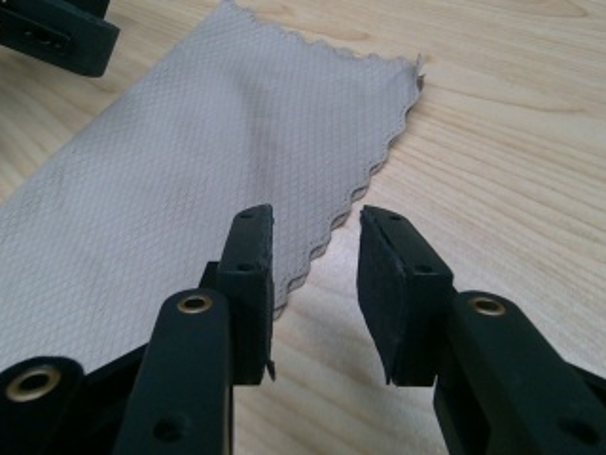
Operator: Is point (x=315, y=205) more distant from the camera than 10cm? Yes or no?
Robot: yes
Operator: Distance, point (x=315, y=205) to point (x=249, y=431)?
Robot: approx. 7.8cm
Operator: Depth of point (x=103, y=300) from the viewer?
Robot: approx. 14.0cm
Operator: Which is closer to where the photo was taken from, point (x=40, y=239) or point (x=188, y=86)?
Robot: point (x=40, y=239)
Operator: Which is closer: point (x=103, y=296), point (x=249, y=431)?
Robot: point (x=249, y=431)
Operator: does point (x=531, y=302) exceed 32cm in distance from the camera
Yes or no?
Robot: no
